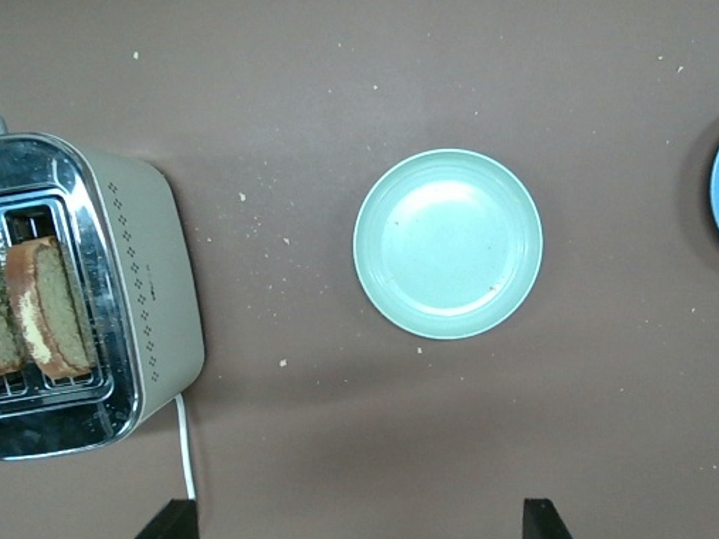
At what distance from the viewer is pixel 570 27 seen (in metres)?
0.57

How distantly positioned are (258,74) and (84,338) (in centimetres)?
31.8

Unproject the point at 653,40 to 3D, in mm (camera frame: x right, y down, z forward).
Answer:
(310, -242, 570)

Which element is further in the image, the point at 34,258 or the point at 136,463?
the point at 136,463

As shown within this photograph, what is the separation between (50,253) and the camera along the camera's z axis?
0.41 metres

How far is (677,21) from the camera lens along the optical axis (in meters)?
0.57

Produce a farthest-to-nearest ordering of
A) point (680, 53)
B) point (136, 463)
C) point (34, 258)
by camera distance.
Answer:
point (136, 463) → point (680, 53) → point (34, 258)

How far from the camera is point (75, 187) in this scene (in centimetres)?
42.5

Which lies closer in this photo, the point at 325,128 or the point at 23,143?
the point at 23,143

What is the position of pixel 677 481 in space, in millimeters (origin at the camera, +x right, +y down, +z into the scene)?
(374, 249, 605)

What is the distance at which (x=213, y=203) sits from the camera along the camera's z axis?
60.0 centimetres

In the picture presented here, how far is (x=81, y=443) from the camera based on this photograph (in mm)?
439

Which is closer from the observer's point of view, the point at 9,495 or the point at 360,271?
the point at 360,271

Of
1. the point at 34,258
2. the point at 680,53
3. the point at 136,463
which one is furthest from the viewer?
the point at 136,463

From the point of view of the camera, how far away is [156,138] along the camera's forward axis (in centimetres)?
59.7

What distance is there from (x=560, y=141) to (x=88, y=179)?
0.45 m

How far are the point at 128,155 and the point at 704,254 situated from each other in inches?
24.88

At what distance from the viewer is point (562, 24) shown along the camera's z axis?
57.3cm

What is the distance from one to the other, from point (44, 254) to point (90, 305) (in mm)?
48

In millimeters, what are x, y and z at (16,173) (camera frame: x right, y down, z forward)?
(-250, -69, 421)

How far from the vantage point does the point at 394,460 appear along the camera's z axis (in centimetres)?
61.5

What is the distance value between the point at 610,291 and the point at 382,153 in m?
0.29

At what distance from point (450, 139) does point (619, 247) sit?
0.22 metres
